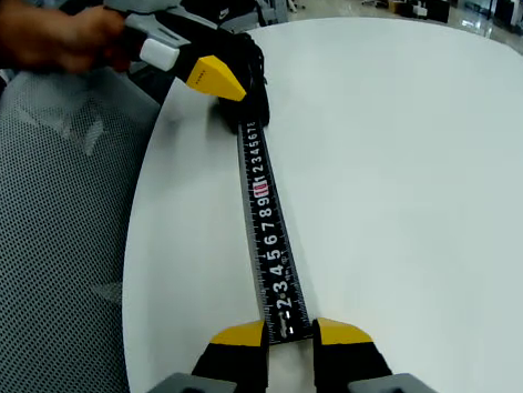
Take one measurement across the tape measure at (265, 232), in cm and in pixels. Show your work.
Physical span ≈ 2.4 cm
Endpoints: (249, 236), (285, 228)
Apparent span = sqrt((285 - 249)^2 + (236 - 228)^2) = 37 px
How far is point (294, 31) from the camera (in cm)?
38.5
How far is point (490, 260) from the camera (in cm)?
12.6
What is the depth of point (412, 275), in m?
0.133
